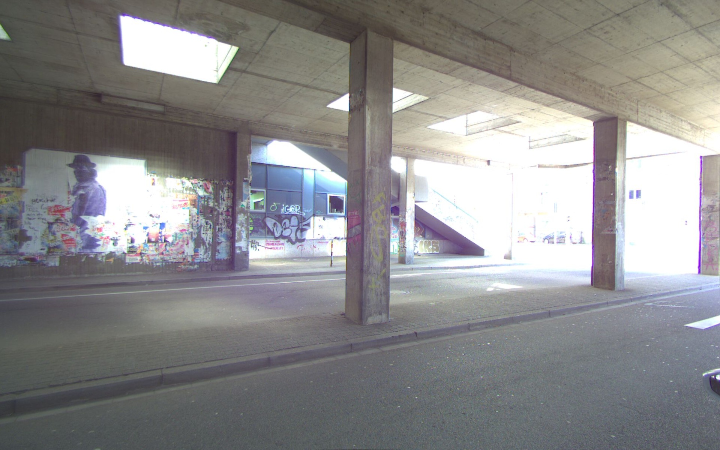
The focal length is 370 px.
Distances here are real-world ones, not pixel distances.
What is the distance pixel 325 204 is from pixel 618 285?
40.2 ft

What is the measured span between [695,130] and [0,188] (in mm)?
20004

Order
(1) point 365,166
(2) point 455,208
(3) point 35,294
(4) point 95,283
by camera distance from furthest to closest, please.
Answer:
(2) point 455,208
(4) point 95,283
(3) point 35,294
(1) point 365,166

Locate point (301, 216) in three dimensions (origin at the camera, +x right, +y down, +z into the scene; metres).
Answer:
(-2.88, -0.50, 17.44)

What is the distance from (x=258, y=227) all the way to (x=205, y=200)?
4.54 metres

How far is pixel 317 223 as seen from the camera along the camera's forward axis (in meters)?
17.8

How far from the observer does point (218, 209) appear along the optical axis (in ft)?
39.8

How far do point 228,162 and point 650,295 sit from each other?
12.2 meters

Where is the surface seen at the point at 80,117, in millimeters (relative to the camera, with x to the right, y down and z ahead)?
(-7800, -2931, 10186)

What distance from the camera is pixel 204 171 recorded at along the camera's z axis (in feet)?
38.9

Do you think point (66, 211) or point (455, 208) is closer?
point (66, 211)

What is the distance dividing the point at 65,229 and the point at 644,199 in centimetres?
5124

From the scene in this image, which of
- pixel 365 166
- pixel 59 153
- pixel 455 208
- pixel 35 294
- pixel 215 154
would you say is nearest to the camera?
pixel 365 166

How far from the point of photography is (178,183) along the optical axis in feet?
37.7

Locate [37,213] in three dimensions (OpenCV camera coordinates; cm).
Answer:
(-860, -37, 976)

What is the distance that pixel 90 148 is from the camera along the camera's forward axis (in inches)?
406

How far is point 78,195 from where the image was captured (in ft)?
33.4

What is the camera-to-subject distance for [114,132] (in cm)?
1062

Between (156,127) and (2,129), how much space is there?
347cm

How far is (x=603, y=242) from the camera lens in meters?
9.05

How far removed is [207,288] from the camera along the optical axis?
8.79 metres

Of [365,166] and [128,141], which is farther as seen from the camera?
[128,141]

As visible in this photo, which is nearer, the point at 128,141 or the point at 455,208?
the point at 128,141
